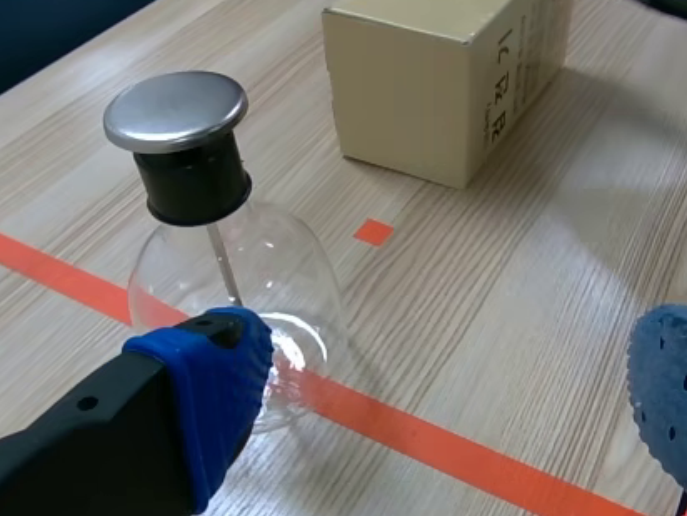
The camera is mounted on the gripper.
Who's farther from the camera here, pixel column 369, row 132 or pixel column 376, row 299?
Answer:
Pixel column 369, row 132.
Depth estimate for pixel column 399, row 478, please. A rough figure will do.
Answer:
284 mm.
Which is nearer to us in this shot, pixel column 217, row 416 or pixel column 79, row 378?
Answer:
Pixel column 217, row 416.
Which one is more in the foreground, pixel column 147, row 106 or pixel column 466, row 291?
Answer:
Pixel column 147, row 106.
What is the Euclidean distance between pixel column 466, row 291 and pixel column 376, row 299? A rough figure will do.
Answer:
50 mm.
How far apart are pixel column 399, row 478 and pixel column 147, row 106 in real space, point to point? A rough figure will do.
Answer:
182 mm.
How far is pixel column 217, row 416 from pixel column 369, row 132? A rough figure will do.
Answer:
346 mm.
